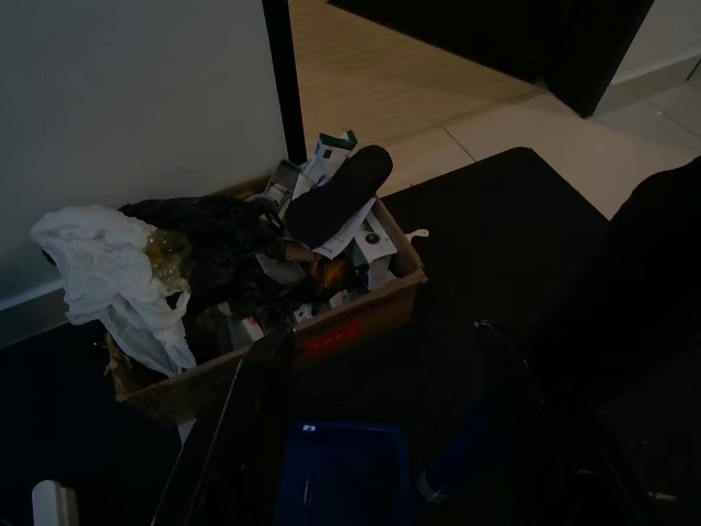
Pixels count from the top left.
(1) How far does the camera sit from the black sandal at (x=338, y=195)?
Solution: ~0.707 m
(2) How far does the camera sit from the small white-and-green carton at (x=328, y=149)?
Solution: ~0.696 m
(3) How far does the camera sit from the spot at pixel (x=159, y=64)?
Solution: ~0.532 m
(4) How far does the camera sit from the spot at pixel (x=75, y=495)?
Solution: ~0.599 m
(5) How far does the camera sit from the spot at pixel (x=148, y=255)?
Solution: ~0.580 m
